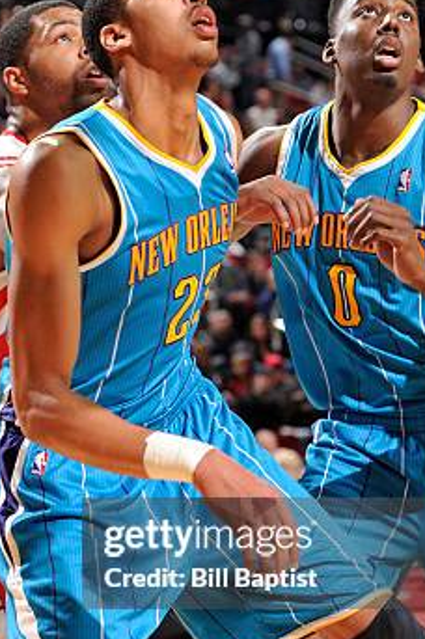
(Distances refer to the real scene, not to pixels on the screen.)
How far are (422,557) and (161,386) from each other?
0.84m

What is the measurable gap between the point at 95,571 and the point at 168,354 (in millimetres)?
547

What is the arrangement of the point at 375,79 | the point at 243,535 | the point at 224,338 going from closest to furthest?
the point at 243,535, the point at 375,79, the point at 224,338

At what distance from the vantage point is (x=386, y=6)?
4469mm

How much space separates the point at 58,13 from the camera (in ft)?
15.1

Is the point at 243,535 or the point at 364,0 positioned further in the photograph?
the point at 364,0

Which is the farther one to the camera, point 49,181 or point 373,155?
point 373,155

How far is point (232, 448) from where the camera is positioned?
3.82m

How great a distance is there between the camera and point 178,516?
3.73m

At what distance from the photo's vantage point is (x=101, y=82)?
4.50 m

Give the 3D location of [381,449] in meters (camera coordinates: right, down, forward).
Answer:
(0.40, 0.31, 4.26)

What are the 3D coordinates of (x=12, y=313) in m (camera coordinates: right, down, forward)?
(-0.39, -0.01, 3.44)

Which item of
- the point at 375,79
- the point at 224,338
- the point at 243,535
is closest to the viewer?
the point at 243,535

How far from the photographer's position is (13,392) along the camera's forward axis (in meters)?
3.48

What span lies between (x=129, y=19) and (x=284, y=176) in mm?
820

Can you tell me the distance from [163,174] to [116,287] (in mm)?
282

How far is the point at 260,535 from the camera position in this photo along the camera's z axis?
3309mm

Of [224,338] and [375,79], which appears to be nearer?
[375,79]

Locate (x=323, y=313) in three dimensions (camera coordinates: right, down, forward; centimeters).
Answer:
(27, -1, 439)

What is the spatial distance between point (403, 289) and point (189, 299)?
689 millimetres

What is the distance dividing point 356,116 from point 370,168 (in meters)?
0.15

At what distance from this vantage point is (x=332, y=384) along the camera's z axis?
4392 mm

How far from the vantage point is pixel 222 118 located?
162 inches
